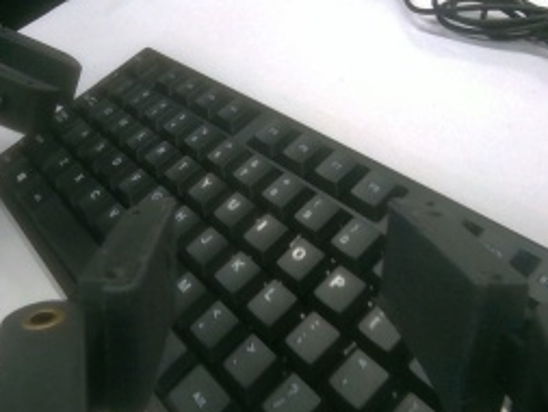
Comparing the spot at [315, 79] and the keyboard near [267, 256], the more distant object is the spot at [315, 79].
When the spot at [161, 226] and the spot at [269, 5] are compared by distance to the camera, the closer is the spot at [161, 226].
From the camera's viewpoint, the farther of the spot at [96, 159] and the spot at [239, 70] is the spot at [239, 70].
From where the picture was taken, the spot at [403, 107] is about 24.4 centimetres away.
